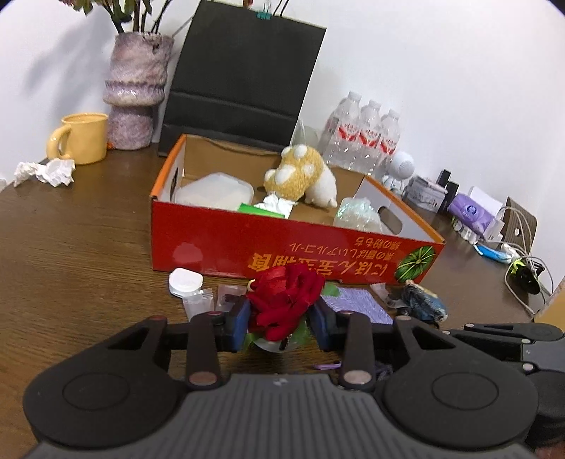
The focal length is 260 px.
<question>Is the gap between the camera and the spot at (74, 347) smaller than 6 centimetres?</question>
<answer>No</answer>
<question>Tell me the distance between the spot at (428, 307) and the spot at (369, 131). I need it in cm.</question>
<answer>48.8 centimetres</answer>
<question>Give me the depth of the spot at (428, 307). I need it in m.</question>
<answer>0.246 metres</answer>
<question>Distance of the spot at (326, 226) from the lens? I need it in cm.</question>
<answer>22.5 centimetres</answer>
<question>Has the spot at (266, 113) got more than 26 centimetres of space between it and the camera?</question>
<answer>Yes</answer>
